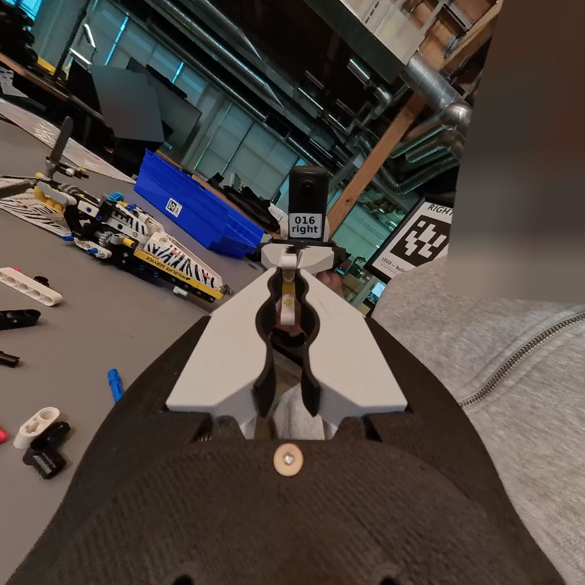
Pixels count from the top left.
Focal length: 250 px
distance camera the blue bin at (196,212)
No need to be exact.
57 cm
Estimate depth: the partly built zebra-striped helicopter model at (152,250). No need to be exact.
26 cm
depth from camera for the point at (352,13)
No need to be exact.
202 cm
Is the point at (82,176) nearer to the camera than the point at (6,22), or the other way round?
the point at (82,176)
